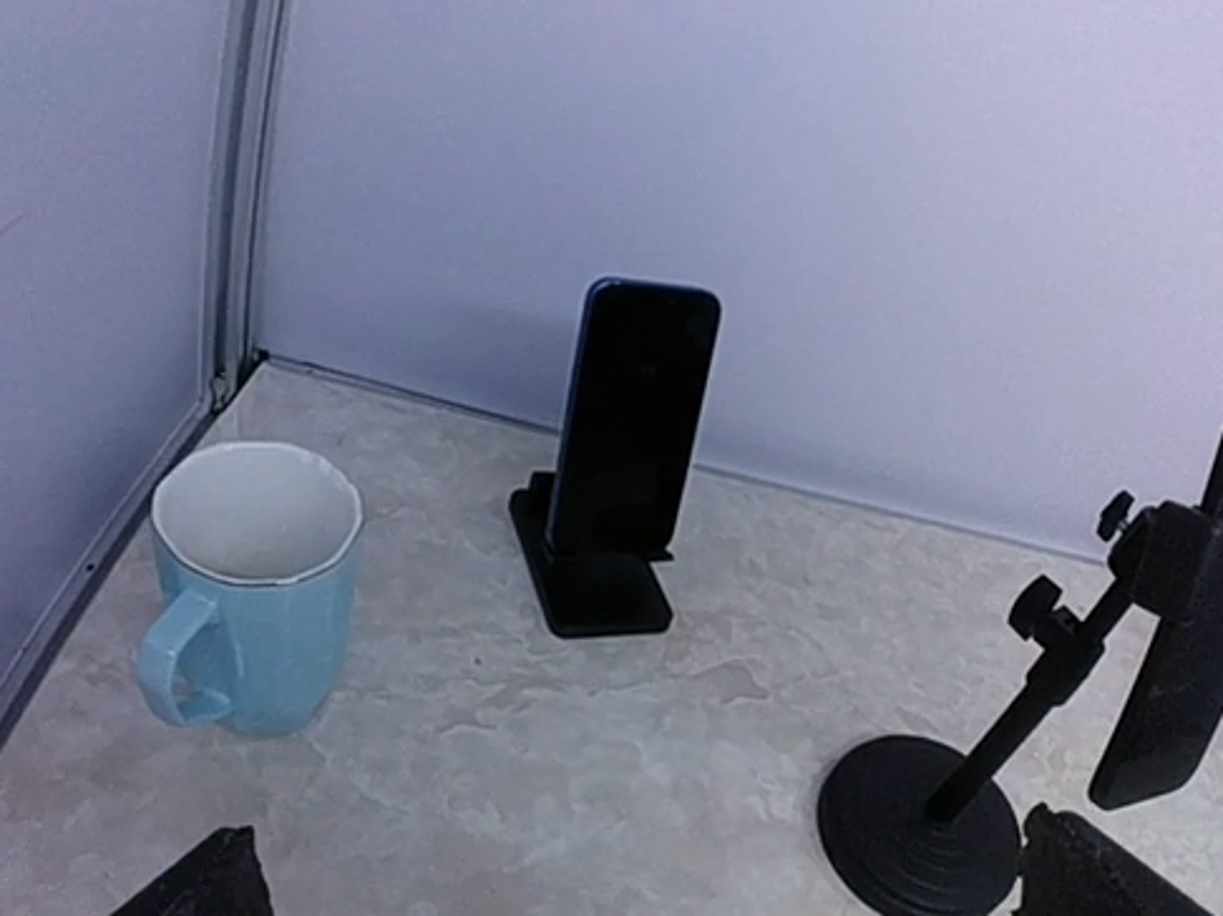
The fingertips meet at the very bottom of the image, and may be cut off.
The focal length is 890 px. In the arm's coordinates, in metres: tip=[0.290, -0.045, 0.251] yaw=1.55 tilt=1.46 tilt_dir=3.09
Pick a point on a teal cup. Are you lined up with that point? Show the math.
Teal cup: at (255, 522)
Spot straight below the gripper: below the picture
Gap right in the picture ≈ -0.121 m
Gap up in the picture ≈ 0.228 m
Picture right, in the arm's axes = (cos(yaw), sin(yaw)) = (cos(1.55), sin(1.55)) = (0.021, 1.000)
Picture up, in the arm's axes = (-sin(yaw), cos(yaw)) = (-1.000, 0.021)
Move = gap right · picture right + gap up · picture up = -0.121 · (0.021, 1.000) + 0.228 · (-1.000, 0.021) = (-0.231, -0.116) m
Goal = tip + move = (0.290, -0.045) + (-0.231, -0.116) = (0.059, -0.161) m
Length of the move = √((-0.231)² + (-0.116)²) = 0.258 m
Lined up (within 0.02 m)? 0.258 ≥ 0.02, so no
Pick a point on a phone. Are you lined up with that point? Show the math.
Phone: at (645, 346)
Spot straight below the gripper: below the picture
Gap right in the picture ≈ 0.032 m
Gap up in the picture ≈ 0.337 m
Picture right, in the arm's axes = (cos(yaw), sin(yaw)) = (cos(1.55), sin(1.55)) = (0.021, 1.000)
Picture up, in the arm's axes = (-sin(yaw), cos(yaw)) = (-1.000, 0.021)
Move = gap right · picture right + gap up · picture up = 0.032 · (0.021, 1.000) + 0.337 · (-1.000, 0.021) = (-0.336, 0.039) m
Goal = tip + move = (0.290, -0.045) + (-0.336, 0.039) = (-0.046, -0.006) m
Length of the move = √((-0.336)² + 0.039²) = 0.338 m
Lined up (within 0.02 m)? 0.338 ≥ 0.02, so no
